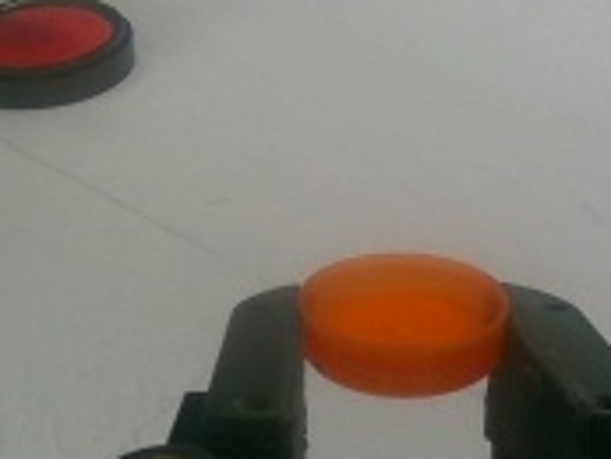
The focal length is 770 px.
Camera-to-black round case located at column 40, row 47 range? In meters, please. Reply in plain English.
About 0.290 meters.
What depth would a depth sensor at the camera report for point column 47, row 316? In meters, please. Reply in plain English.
Estimated at 0.197 meters.
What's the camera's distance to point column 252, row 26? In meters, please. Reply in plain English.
Estimated at 0.333 meters.
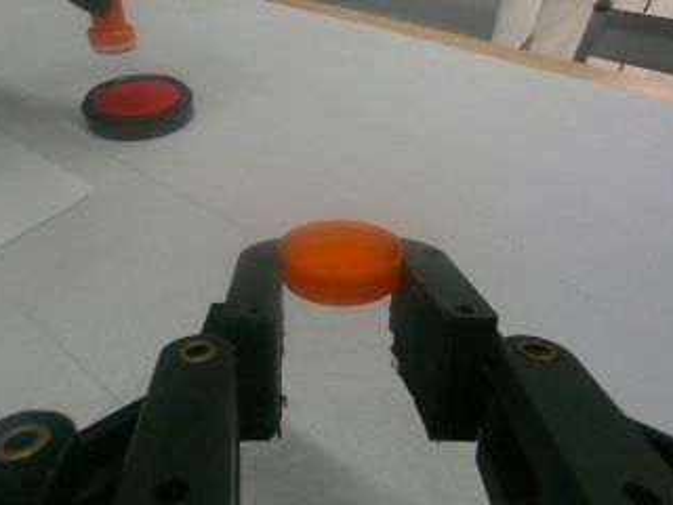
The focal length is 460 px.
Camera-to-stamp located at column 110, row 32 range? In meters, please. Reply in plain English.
About 0.239 meters.
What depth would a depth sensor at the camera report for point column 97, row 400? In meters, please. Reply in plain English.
Estimated at 0.146 meters.
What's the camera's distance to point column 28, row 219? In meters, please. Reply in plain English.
Estimated at 0.208 meters.
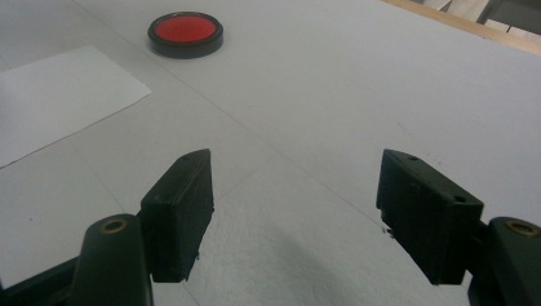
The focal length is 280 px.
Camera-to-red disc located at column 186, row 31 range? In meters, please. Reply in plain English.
About 0.259 meters.
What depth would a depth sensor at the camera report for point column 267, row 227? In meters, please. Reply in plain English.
Estimated at 0.148 meters.
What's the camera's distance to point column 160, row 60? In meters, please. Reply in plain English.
Estimated at 0.247 meters.
